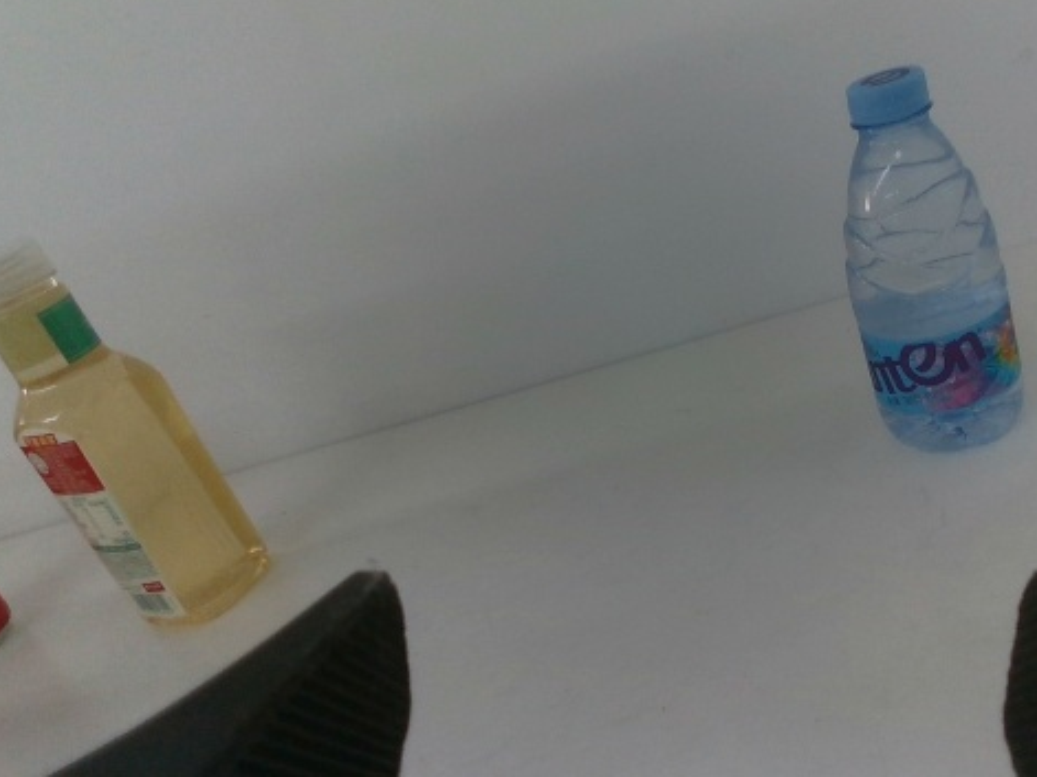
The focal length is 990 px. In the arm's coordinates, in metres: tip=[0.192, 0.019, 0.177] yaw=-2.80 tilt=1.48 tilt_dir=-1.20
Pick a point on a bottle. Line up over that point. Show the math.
Bottle: at (928, 285)
Going straight down, the gripper lands: below the picture
Offset right in the picture ≈ 0.083 m
Offset up in the picture ≈ 0.286 m
Picture right, in the arm's axes = (cos(yaw), sin(yaw)) = (cos(-2.80), sin(-2.80)) = (-0.942, -0.335)
Picture up, in the arm's axes = (-sin(yaw), cos(yaw)) = (0.335, -0.942)
Move = offset right × picture right + offset up × picture up = 0.083 × (-0.942, -0.335) + 0.286 × (0.335, -0.942) = (0.018, -0.297) m
New position = tip + move = (0.192, 0.019) + (0.018, -0.297) = (0.210, -0.278) m
Distance to move = √(0.018² + (-0.297)²) = 0.298 m
Already lined up (within 0.02 m)? 0.298 ≥ 0.02, so no
